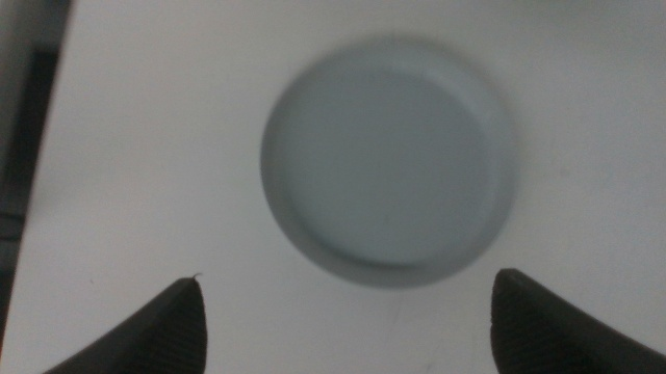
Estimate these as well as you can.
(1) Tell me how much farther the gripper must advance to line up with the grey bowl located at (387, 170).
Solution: 22.1 centimeters
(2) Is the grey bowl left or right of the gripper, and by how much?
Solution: 3.6 centimeters right
